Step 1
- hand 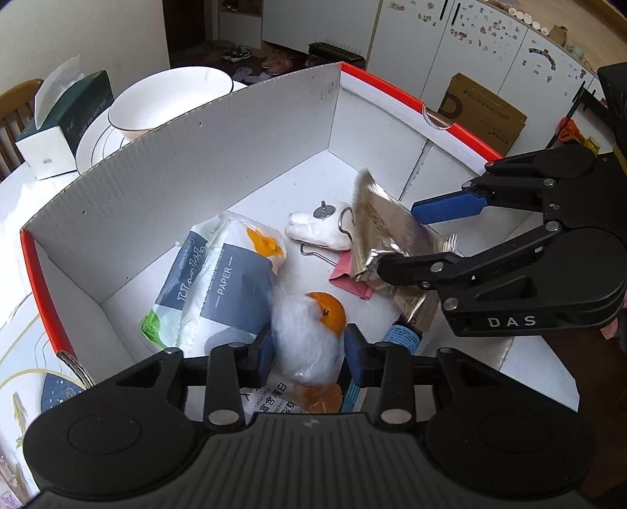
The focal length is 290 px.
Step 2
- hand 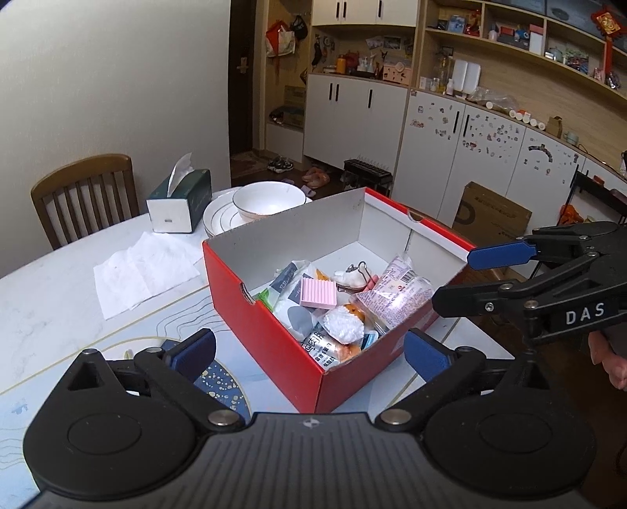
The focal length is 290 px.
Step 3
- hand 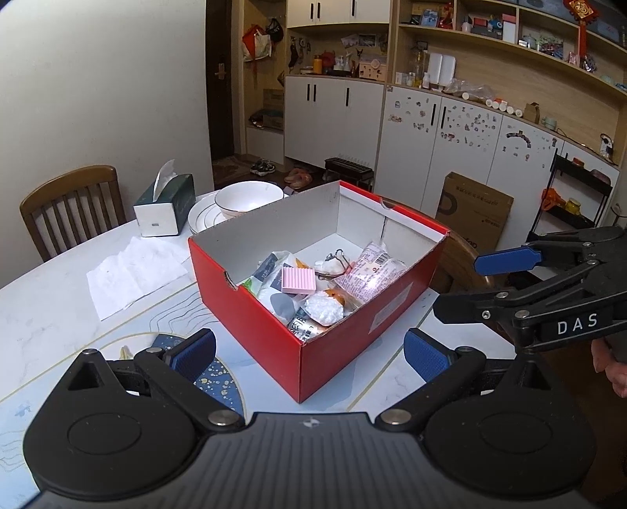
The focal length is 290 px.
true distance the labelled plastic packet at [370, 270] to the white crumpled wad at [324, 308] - 7.0 cm.
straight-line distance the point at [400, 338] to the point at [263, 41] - 307.1 cm.
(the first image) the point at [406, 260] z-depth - 15.4 cm.
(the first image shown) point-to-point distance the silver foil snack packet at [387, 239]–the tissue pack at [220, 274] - 10.1 cm.
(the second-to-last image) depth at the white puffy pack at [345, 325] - 31.7 cm.
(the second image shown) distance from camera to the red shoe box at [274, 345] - 25.1 cm.
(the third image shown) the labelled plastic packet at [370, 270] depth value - 34.6 cm.
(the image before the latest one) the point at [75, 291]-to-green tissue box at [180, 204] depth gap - 10.7 cm.
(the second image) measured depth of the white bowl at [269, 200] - 48.5 cm.
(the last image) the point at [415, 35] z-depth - 154.5 cm.
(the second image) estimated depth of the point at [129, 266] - 42.0 cm.
